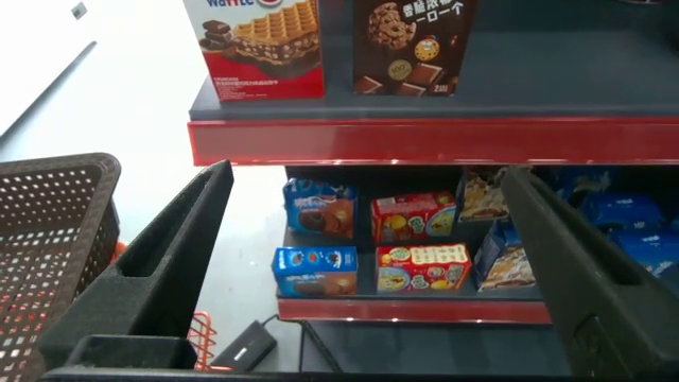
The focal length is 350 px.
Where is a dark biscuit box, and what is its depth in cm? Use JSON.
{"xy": [411, 32], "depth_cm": 24.3}
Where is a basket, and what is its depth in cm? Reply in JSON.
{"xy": [59, 231], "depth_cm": 36.6}
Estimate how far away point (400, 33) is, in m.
0.244
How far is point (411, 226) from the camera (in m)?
0.612
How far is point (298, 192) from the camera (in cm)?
61.0
